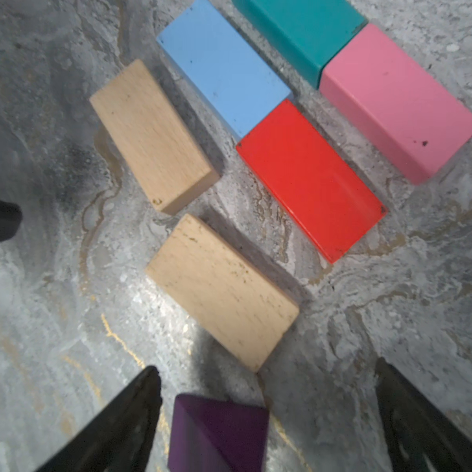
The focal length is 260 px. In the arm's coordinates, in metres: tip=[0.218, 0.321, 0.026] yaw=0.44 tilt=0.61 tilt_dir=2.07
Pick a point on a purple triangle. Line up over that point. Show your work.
Purple triangle: at (218, 436)
Going straight down, the gripper lands at: (274, 364)
Gap right in the picture ≈ -0.019 m
Gap up in the picture ≈ -0.017 m
Picture right, in the arm's axes = (cos(yaw), sin(yaw)) = (cos(0.44), sin(0.44)) = (0.905, 0.426)
Picture up, in the arm's axes = (-sin(yaw), cos(yaw)) = (-0.426, 0.905)
Move = gap right × picture right + gap up × picture up = -0.019 × (0.905, 0.426) + (-0.017) × (-0.426, 0.905) = (-0.010, -0.023) m
New position = tip + move = (0.218, 0.321) + (-0.010, -0.023) = (0.208, 0.298) m
Distance to move = √((-0.010)² + (-0.023)²) = 0.025 m
Lined up before the move (within 0.02 m)? 0.025 ≥ 0.02, so no
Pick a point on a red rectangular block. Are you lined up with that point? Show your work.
Red rectangular block: at (312, 182)
Going straight down, the gripper lands at: (274, 364)
Gap right in the picture ≈ 0.015 m
Gap up in the picture ≈ 0.069 m
Picture right, in the arm's axes = (cos(yaw), sin(yaw)) = (cos(0.44), sin(0.44)) = (0.905, 0.426)
Picture up, in the arm's axes = (-sin(yaw), cos(yaw)) = (-0.426, 0.905)
Move = gap right × picture right + gap up × picture up = 0.015 × (0.905, 0.426) + 0.069 × (-0.426, 0.905) = (-0.016, 0.069) m
New position = tip + move = (0.218, 0.321) + (-0.016, 0.069) = (0.202, 0.390) m
Distance to move = √((-0.016)² + 0.069²) = 0.071 m
Lined up (within 0.02 m)? 0.071 ≥ 0.02, so no
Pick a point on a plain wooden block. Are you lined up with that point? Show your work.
Plain wooden block: at (157, 146)
Going straight down, the gripper lands at: (274, 364)
Gap right in the picture ≈ -0.049 m
Gap up in the picture ≈ 0.084 m
Picture right, in the arm's axes = (cos(yaw), sin(yaw)) = (cos(0.44), sin(0.44)) = (0.905, 0.426)
Picture up, in the arm's axes = (-sin(yaw), cos(yaw)) = (-0.426, 0.905)
Move = gap right × picture right + gap up × picture up = -0.049 × (0.905, 0.426) + 0.084 × (-0.426, 0.905) = (-0.080, 0.055) m
New position = tip + move = (0.218, 0.321) + (-0.080, 0.055) = (0.138, 0.376) m
Distance to move = √((-0.080)² + 0.055²) = 0.097 m
Lined up (within 0.02 m)? 0.097 ≥ 0.02, so no
